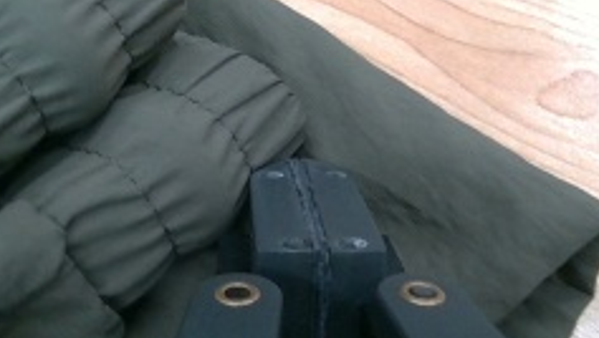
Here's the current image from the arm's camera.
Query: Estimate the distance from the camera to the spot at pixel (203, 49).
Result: 0.105 m, roughly.
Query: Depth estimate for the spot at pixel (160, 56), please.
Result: Its depth is about 0.100 m.
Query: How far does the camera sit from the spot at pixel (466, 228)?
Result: 0.098 m from the camera.
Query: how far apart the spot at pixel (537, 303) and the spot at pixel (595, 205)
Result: Roughly 0.019 m.
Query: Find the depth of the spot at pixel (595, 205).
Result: 0.095 m from the camera.
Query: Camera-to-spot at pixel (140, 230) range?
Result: Close to 0.085 m.
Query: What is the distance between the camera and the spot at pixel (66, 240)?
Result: I'd estimate 0.079 m.
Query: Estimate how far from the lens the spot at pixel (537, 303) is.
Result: Close to 0.094 m.
